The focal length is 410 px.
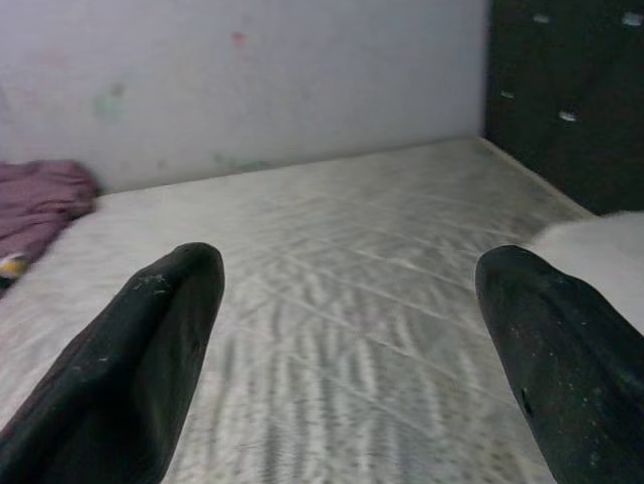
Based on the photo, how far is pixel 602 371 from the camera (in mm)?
58

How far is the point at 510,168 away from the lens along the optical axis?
1.024 metres

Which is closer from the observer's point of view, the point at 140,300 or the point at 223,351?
the point at 140,300

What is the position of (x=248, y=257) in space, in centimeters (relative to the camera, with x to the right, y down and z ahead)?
(-15.5, 3.3, 86.1)

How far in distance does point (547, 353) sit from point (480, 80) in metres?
1.287

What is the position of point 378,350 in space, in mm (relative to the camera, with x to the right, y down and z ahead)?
(82, 158, 594)

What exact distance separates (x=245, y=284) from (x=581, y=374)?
2.446 ft

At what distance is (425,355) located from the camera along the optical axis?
0.574 meters

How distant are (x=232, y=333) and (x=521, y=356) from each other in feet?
2.070

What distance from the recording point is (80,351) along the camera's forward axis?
0.200 feet

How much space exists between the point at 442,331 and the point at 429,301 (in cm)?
7.0

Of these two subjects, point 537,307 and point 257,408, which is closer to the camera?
point 537,307

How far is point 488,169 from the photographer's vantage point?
3.406 feet

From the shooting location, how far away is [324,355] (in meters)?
0.602

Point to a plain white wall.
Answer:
(253, 81)

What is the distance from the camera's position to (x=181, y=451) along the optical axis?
502 millimetres

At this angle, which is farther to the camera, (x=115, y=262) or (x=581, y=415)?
(x=115, y=262)

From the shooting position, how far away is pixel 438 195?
96.8cm
